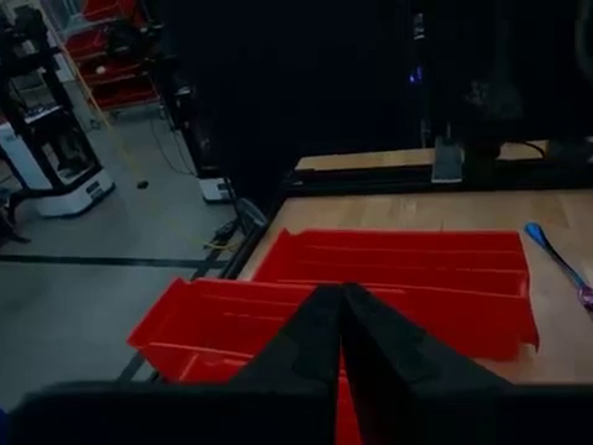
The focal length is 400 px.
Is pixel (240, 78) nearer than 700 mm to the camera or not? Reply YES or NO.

NO

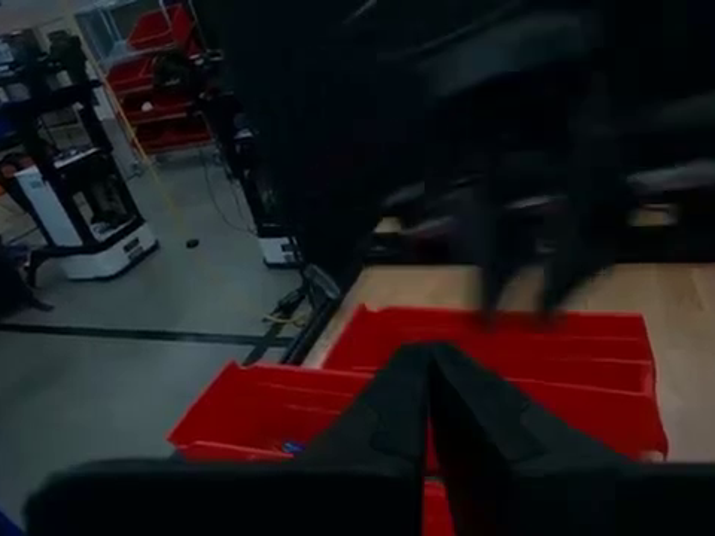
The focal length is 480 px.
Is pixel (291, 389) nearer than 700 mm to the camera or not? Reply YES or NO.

YES

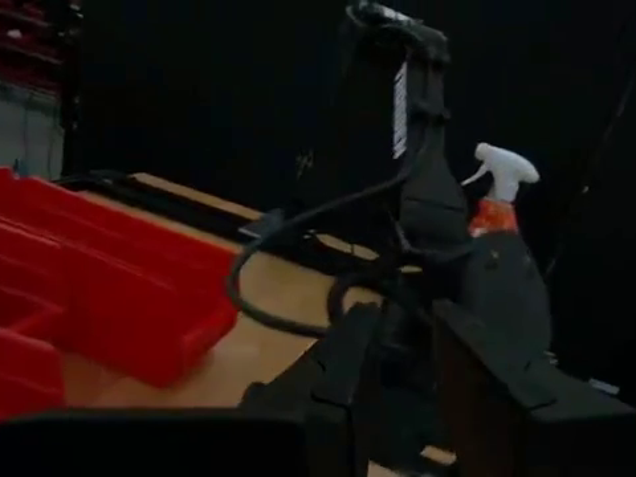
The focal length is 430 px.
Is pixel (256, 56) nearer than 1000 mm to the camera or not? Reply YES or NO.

NO

